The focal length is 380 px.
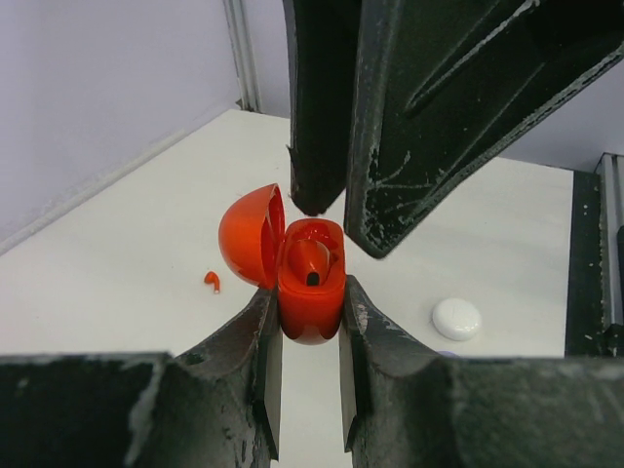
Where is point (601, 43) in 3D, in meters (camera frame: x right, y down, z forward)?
(0.063, -0.043, 0.084)

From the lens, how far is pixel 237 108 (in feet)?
2.969

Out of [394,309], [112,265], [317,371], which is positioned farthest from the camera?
[112,265]

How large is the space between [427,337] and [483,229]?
7.92 inches

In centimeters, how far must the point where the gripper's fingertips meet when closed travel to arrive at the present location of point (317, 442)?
23.7

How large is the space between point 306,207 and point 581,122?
2.254 ft

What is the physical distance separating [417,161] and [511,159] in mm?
647

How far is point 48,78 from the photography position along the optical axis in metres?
0.534

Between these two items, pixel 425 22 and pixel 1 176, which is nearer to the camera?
pixel 425 22

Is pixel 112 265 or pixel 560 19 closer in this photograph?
pixel 560 19

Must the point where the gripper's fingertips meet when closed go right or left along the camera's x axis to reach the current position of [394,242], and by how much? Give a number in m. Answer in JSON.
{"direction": "right", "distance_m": 0.022}

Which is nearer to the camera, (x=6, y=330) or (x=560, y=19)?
(x=560, y=19)

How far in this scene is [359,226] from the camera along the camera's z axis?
0.092m

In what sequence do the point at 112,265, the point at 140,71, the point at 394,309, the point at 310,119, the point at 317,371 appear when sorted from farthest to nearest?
the point at 140,71 > the point at 112,265 > the point at 394,309 > the point at 317,371 > the point at 310,119

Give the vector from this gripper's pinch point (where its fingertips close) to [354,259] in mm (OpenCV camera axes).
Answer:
(49, 15, 337)

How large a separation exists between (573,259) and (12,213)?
76.3 cm

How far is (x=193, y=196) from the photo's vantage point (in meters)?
0.616

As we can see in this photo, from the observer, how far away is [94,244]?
21.18 inches

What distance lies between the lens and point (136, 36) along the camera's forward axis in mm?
634

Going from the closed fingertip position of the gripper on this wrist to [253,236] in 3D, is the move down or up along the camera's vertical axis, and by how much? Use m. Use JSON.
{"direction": "up", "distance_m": 0.018}

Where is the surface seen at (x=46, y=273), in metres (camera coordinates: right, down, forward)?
(-0.360, 0.053, 0.498)

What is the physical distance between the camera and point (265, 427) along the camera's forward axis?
8.8 cm

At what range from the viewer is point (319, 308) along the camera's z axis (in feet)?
0.347

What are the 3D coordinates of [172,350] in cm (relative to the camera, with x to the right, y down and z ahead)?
(-15.4, 12.4, 40.0)

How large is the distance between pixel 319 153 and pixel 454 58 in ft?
0.196

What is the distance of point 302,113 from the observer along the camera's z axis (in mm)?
127

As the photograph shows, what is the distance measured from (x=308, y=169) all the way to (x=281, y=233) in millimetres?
25
